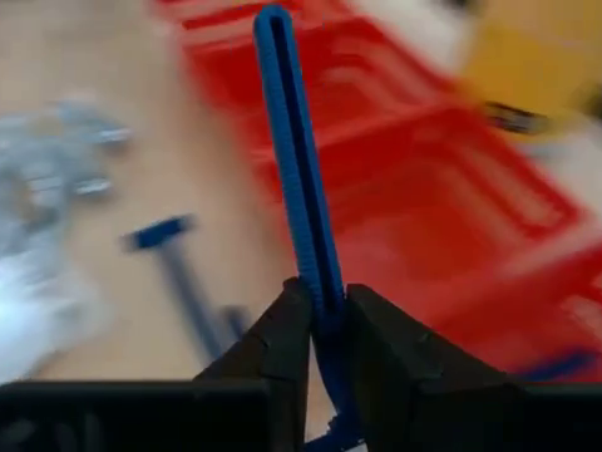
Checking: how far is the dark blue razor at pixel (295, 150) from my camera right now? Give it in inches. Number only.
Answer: 4.0
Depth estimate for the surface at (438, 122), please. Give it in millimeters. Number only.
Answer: 272
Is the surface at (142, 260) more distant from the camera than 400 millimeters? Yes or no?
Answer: No.
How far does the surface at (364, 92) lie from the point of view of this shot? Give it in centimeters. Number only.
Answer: 34.7
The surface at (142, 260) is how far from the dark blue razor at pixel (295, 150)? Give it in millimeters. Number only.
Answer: 182
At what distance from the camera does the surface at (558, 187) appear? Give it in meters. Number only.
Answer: 0.229
